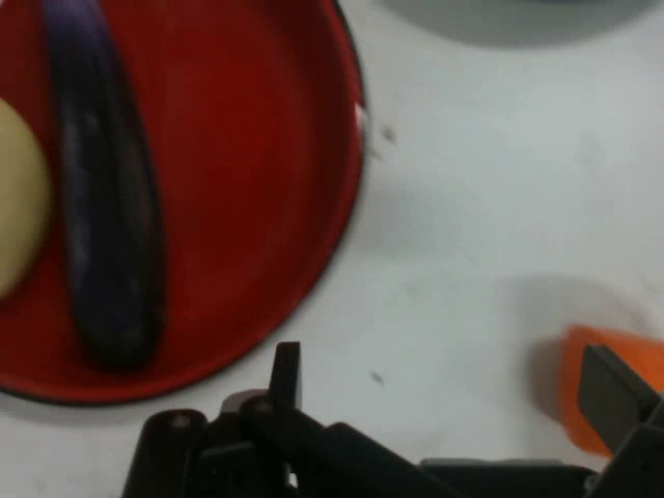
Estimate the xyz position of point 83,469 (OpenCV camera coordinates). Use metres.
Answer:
(-0.117, 0.104, 0.298)

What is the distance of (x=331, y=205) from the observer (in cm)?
28.1

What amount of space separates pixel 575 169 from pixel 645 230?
44mm

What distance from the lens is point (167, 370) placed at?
27.7cm

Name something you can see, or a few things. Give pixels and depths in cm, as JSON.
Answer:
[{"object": "red plate", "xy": [259, 186], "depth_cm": 30.6}, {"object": "orange chunk", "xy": [633, 349], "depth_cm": 23.8}, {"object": "potato", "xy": [21, 208], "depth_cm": 27.8}, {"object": "eggplant", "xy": [104, 208], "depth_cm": 28.1}]

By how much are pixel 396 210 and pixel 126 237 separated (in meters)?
0.127

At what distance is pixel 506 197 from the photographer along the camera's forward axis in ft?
1.004

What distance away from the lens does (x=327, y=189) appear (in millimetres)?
288

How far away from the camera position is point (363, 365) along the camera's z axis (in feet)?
0.984

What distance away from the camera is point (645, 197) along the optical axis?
304mm

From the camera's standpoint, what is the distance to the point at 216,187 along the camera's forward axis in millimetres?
307

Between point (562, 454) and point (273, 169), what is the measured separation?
0.192m

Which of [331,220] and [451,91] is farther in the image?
[451,91]

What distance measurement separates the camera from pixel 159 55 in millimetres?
313

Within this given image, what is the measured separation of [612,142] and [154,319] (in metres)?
0.233

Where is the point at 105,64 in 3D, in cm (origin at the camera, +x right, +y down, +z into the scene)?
(-10.5, -8.5, 29.4)
